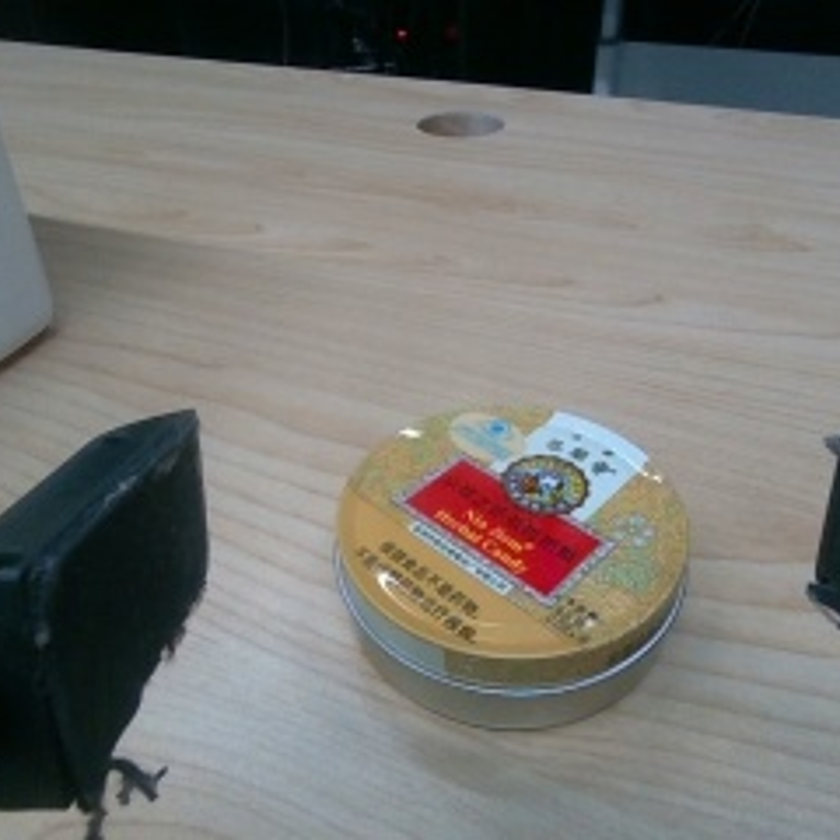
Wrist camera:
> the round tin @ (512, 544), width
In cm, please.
6.5 cm
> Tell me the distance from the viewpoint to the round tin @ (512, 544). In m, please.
0.148 m
